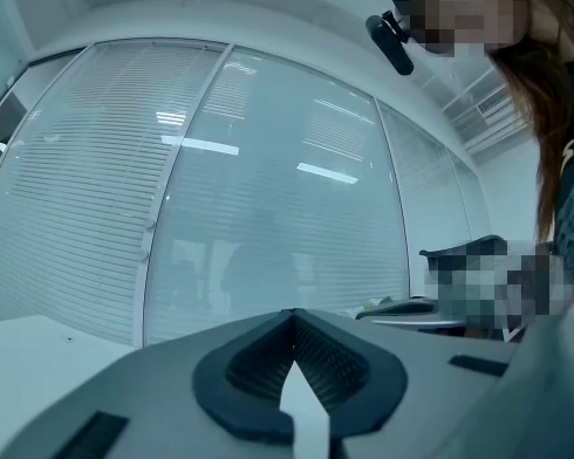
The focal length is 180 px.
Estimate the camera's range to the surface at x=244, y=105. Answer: around 67.0 cm
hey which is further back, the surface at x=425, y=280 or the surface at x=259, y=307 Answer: the surface at x=425, y=280
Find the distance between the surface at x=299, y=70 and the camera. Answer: around 83.6 cm
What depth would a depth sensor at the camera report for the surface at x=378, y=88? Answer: around 108.8 cm
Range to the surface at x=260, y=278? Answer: around 55.8 cm
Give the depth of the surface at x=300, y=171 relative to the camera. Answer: around 68.2 cm
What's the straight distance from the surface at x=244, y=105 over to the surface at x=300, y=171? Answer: around 40.1 cm
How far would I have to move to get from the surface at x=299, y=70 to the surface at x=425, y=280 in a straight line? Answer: around 141.1 cm
